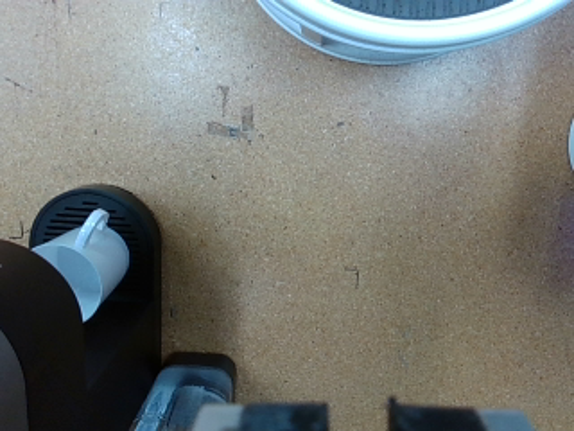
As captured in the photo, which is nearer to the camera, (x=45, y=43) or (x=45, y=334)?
(x=45, y=334)

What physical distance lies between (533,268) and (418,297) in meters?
0.12

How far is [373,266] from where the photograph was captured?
0.56 metres

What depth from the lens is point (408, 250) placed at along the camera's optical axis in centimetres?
55.1

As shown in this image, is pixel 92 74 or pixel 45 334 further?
pixel 92 74

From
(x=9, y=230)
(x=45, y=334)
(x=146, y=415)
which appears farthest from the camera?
(x=9, y=230)

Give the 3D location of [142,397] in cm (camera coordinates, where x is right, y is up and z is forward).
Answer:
(-14.3, -17.0, 51.2)

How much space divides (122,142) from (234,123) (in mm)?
110

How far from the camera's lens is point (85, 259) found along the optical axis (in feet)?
1.46

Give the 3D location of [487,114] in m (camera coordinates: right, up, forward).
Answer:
(0.180, 0.095, 0.520)

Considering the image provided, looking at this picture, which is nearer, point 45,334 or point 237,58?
point 45,334

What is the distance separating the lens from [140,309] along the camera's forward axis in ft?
1.70

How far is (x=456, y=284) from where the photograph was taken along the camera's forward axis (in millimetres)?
558

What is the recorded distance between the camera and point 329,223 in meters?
0.55

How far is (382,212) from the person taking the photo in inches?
21.39

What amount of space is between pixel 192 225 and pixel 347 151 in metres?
0.17

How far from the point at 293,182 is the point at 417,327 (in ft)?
0.65

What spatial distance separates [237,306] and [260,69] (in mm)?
239

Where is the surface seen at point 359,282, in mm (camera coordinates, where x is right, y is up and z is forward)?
(65, -70, 560)

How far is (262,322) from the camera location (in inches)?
22.50

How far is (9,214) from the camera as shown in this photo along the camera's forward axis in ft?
1.81

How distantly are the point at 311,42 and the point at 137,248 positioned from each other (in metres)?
0.25

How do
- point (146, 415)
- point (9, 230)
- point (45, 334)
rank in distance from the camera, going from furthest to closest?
point (9, 230)
point (146, 415)
point (45, 334)
